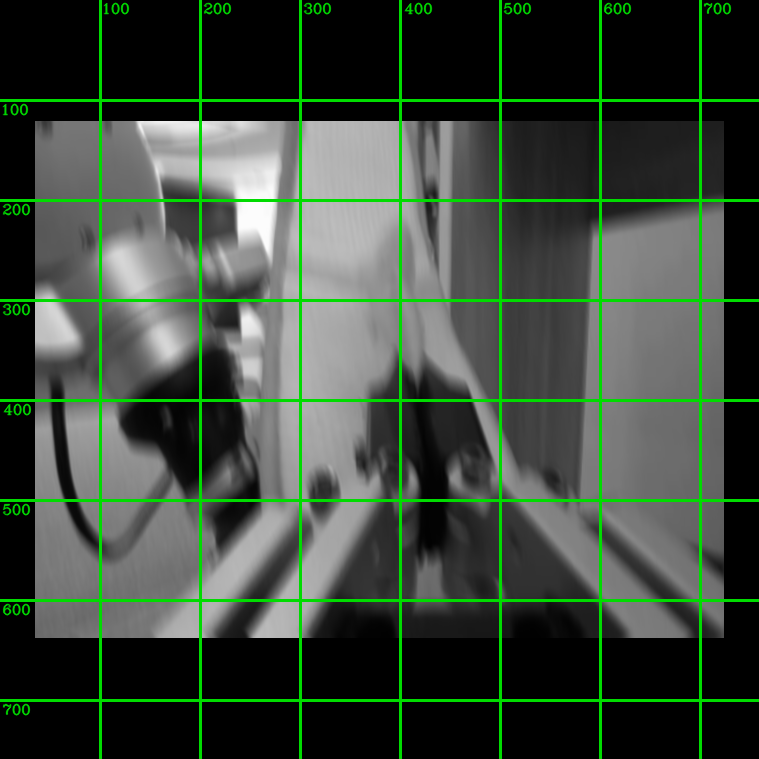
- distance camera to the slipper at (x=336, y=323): 16.9 cm
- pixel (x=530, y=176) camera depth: 46.8 cm
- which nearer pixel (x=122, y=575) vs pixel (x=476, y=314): pixel (x=476, y=314)
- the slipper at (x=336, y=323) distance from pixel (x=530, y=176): 41.8 cm
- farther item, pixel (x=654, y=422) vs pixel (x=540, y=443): pixel (x=654, y=422)
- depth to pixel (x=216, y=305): 22.5 cm
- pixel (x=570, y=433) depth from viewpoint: 60.8 cm
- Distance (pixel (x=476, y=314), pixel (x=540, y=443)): 22.4 cm
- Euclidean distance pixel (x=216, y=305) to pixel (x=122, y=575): 94.6 cm
